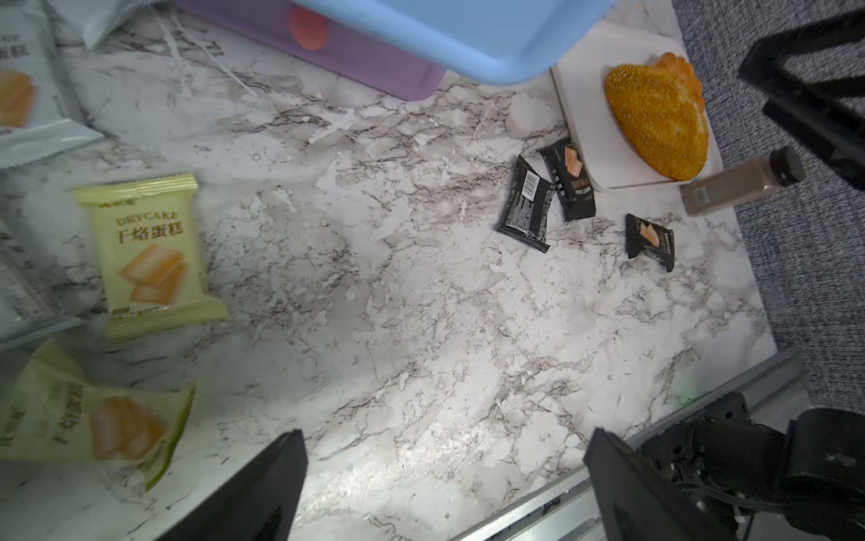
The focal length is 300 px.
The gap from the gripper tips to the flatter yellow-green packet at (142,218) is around 7.9 inches.
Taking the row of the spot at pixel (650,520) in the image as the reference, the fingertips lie above it.
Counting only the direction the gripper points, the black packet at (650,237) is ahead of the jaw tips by 10.4 inches.
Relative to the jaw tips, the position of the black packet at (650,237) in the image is higher.
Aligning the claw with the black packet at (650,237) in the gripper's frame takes 9.4 inches to the right and 1.3 inches down.
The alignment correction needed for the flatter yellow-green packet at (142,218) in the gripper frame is 6.6 inches to the left and 1.5 inches up.
